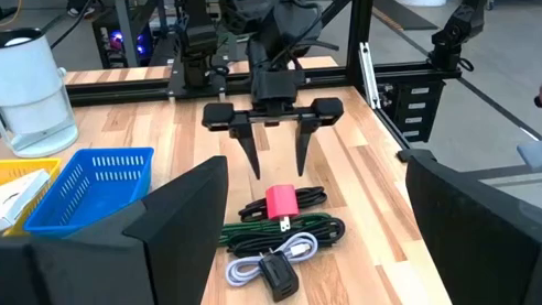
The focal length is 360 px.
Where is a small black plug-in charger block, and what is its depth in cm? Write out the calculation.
Location: (280, 275)
Edge pixels: (266, 281), (293, 268)
Apparent span = sqrt((293 - 266)^2 + (281 - 268)^2) = 30 px
True span ≈ 3.2 cm
Depth = focal length * true span / apparent span = 360 * 3.2 / 30 = 38.4 cm
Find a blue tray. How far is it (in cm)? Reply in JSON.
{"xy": [104, 178], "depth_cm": 53.9}
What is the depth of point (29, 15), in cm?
409.4
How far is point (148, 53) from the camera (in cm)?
248.6
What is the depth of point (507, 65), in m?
3.27
